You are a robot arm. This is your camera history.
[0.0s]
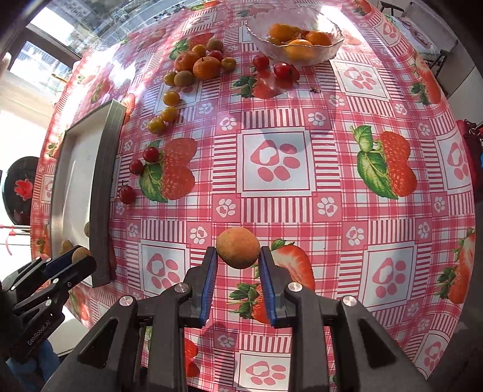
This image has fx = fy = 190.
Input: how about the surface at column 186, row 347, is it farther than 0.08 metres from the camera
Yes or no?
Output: yes
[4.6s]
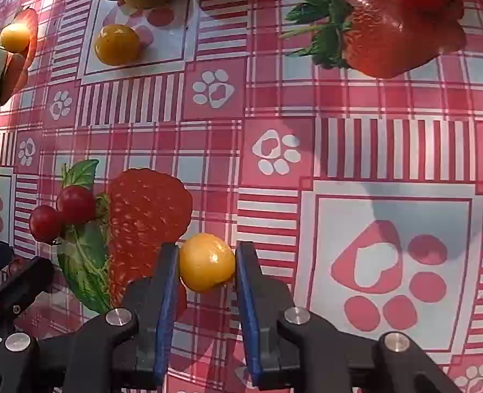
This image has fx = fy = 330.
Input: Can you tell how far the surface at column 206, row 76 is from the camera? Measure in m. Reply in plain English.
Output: Close to 0.144 metres.
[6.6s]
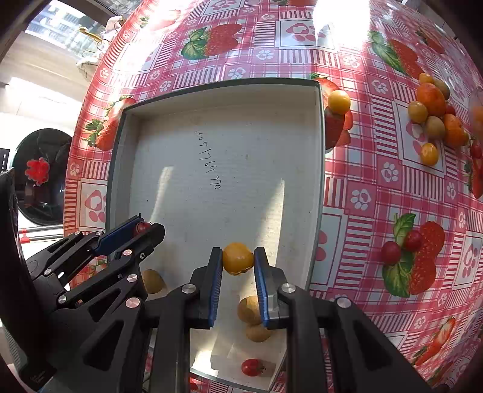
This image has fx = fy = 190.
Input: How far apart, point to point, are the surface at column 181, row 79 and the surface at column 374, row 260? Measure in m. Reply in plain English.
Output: ~0.289 metres
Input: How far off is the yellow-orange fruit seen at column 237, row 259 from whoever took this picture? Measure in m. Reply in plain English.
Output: Around 0.110 metres.
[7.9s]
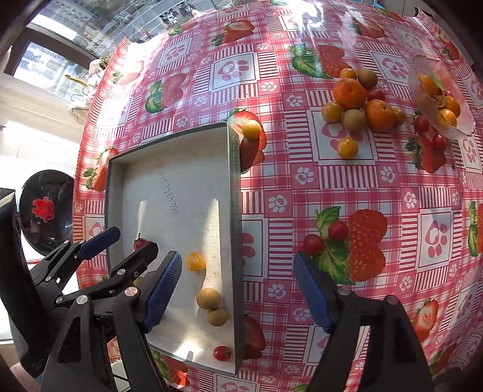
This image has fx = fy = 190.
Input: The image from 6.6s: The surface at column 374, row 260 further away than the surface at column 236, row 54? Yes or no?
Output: no
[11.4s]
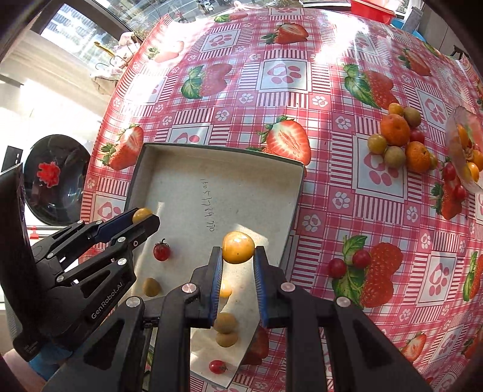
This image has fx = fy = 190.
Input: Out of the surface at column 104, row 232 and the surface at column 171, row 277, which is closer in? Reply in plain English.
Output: The surface at column 104, row 232 is nearer.
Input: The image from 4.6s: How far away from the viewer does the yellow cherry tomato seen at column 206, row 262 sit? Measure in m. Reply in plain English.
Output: Depth: 0.112 metres.
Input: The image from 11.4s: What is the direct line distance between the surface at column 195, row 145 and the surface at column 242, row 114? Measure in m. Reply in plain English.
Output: About 0.079 metres apart.
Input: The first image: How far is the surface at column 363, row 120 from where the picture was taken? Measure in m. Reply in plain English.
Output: About 0.158 metres.
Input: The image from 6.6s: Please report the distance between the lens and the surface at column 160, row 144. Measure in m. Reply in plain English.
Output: 0.186 metres, roughly.
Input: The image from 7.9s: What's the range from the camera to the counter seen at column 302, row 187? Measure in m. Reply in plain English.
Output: The depth is 0.183 metres.
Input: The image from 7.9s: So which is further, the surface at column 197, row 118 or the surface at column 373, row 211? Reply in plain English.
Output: The surface at column 197, row 118 is the more distant one.
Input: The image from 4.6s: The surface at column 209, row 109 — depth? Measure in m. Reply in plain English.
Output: 0.143 metres, roughly.
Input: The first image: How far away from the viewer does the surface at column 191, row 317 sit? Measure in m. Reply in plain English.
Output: It's 0.061 metres away.
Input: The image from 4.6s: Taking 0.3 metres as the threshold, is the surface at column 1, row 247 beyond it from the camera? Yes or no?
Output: no
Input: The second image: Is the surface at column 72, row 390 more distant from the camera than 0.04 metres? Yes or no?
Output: yes
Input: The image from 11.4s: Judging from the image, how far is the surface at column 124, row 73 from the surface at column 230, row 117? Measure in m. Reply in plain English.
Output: 0.233 metres or so.
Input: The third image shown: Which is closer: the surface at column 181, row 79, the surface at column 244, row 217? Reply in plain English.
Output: Closer: the surface at column 244, row 217
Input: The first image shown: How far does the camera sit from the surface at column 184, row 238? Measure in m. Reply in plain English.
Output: 0.194 metres or so.
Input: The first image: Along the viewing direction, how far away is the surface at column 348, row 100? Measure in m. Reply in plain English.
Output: Maybe 0.164 metres.
